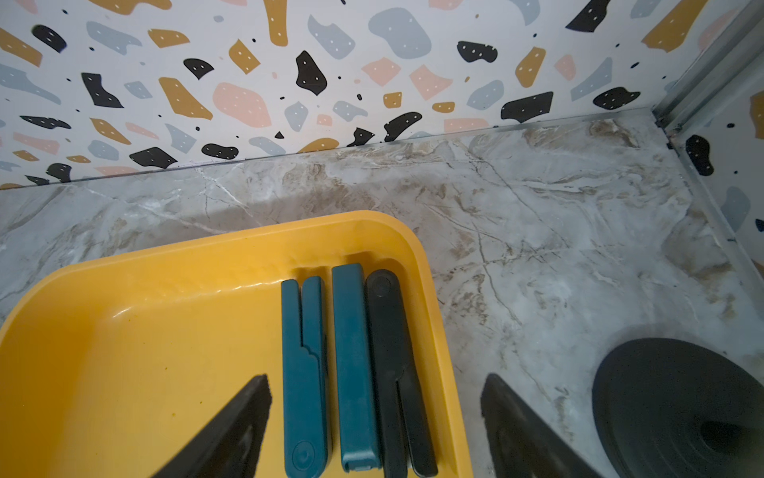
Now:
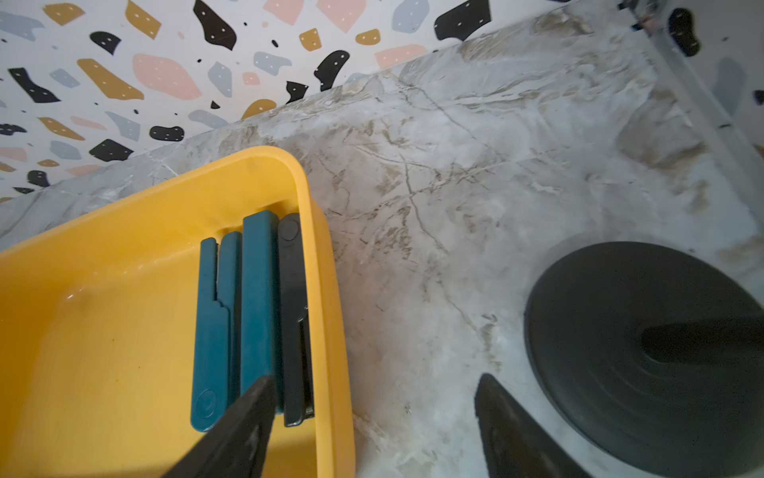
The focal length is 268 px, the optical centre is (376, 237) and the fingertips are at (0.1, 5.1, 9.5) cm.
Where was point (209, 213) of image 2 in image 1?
[292, 255]
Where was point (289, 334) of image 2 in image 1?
[385, 393]
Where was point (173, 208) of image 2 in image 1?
[263, 250]
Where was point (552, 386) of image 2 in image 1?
[626, 463]
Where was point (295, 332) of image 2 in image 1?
[391, 391]
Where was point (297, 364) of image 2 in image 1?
[396, 424]
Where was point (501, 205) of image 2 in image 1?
[568, 287]
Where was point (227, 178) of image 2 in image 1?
[329, 232]
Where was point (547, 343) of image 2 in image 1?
[622, 422]
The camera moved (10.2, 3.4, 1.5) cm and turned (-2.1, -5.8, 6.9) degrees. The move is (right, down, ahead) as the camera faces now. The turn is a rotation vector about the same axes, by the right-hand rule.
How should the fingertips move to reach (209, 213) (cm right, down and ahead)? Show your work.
Match in image 1: (292, 255)
Lens distortion: small
Without the rotation = (292, 255) rotated by (2.1, 5.8, -6.9) degrees = (323, 253)
Parallax in x = 323 - 209 = 114 px
Pixels from centre = 323 - 376 = -53 px
Depth = (focal length × move right - pixels from centre × move ahead) / parallax = (268 × 10.2 - (-53) × 1.5) / 114 = (2733.6 - (-79.5)) / 114 = 2813.1 / 114 = 24.7 cm
Right of the camera ≈ -15.5 cm
Down from the camera ≈ -2.0 cm
Offset = (right, down, depth) - fingertips = (-15.5, -2.0, 24.7) - (0.1, 5.1, 9.5) = (-15.6, -7.1, 15.2) cm
If I closed now, would that point be between the fingertips? no
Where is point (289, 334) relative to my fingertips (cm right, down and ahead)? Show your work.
Match in image 1: (385, 393)
Lens distortion: small
Without the rotation = (385, 393) rotated by (2.1, 5.8, -6.9) degrees = (430, 378)
Parallax in x = 430 - 289 = 141 px
Pixels from centre = 430 - 376 = 54 px
Depth = (focal length × move right - pixels from centre × move ahead) / parallax = (268 × 10.2 - 54 × 1.5) / 141 = (2733.6 - 81) / 141 = 2652.6 / 141 = 18.8 cm
Right of the camera ≈ -6.1 cm
Down from the camera ≈ 6.4 cm
Offset = (right, down, depth) - fingertips = (-6.1, 6.4, 18.8) - (0.1, 5.1, 9.5) = (-6.2, 1.3, 9.3) cm
If I closed now, would that point be between the fingertips? no
